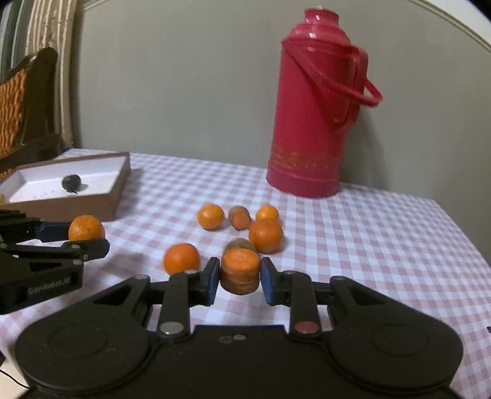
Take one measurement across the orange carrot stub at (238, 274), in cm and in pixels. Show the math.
Real size ≈ 2.9 cm
Endpoints: (238, 294), (240, 248)
Apparent size = √((240 − 238)² + (294 − 248)²) = 46 px
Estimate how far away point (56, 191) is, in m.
0.356
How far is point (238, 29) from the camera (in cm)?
42.2
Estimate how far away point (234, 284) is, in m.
0.132
